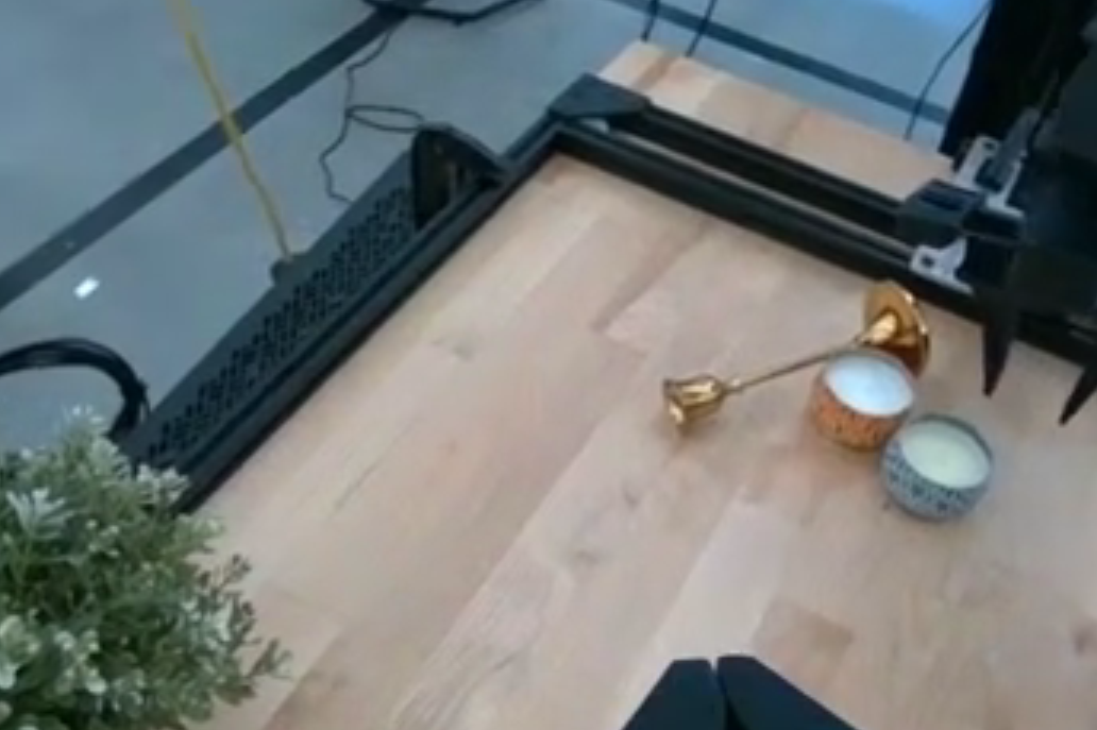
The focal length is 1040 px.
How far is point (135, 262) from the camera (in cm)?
187.0
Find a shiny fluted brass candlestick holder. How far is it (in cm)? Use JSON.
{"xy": [894, 333], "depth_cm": 64.8}
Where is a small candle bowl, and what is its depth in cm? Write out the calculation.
Location: (935, 457)
Opposite edges: (889, 451), (985, 484)
Span in the image = √((985 - 889)² + (484 - 451)²) = 102 px
Actual span ≈ 5.9 cm
Depth = focal length × actual span / span in the image = 1040 × 5.9 / 102 = 60.2 cm
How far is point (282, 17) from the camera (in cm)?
239.8
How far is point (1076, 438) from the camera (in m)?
0.668
